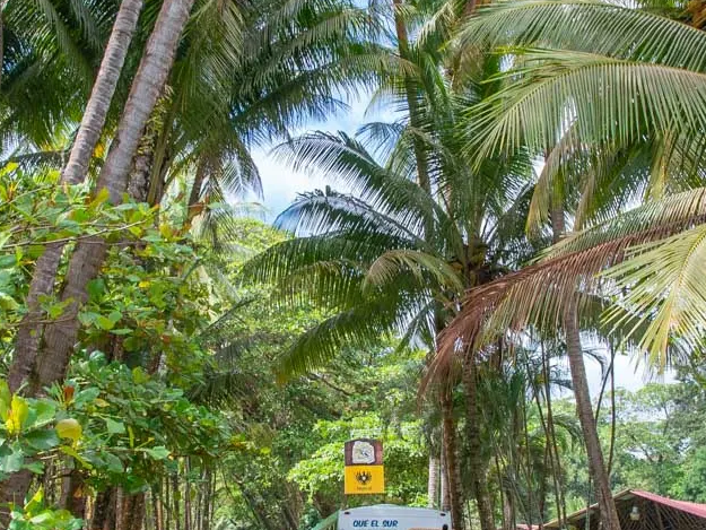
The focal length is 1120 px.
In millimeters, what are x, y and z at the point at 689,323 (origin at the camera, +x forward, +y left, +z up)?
(7323, -2175, -379)

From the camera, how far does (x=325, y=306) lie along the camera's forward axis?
21.2 m

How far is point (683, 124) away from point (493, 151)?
177 centimetres

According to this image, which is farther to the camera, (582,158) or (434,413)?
(434,413)

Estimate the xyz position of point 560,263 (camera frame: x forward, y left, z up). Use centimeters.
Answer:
(1072, -198, 1)

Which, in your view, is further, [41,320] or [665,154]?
[665,154]

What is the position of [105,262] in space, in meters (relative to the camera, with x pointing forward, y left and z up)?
(9.59, 2.14, 0.02)

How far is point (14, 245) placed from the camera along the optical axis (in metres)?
7.10

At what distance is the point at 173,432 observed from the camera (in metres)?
8.95

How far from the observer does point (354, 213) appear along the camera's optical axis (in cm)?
1991

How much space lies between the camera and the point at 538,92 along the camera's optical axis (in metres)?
9.69

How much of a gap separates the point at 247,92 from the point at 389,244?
4347 millimetres

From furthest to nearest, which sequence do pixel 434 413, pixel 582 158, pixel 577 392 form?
pixel 434 413
pixel 577 392
pixel 582 158

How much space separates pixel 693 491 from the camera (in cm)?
5618

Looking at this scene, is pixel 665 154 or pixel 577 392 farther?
pixel 577 392

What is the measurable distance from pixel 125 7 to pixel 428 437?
70.6 feet

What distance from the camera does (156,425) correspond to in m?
8.35

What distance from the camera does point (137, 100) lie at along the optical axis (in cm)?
991

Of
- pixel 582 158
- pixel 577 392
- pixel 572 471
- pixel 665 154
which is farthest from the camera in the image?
pixel 572 471

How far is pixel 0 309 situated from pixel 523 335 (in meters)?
13.6

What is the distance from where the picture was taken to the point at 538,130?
9.68 metres

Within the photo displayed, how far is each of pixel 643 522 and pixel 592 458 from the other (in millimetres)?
10899

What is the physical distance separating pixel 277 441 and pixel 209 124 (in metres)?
16.9
